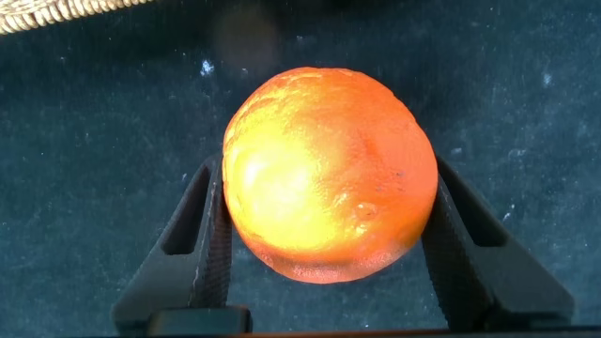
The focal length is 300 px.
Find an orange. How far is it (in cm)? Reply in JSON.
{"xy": [331, 174], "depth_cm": 7.6}
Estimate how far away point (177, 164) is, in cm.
14.0
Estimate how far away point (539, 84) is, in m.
0.145
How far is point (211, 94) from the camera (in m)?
0.130
